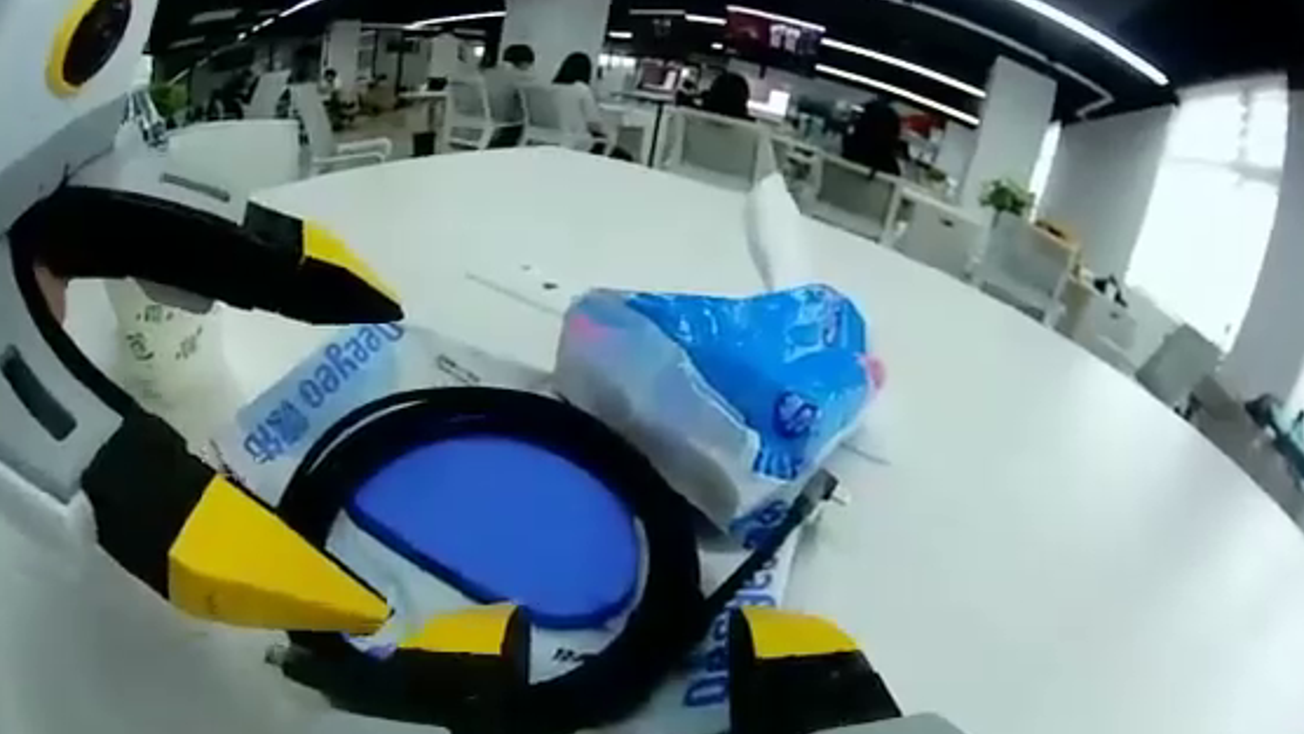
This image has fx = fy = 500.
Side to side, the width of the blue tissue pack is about 0.09 metres.
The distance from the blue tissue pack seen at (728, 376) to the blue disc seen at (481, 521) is 0.09 metres.
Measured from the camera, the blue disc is 0.15 metres away.
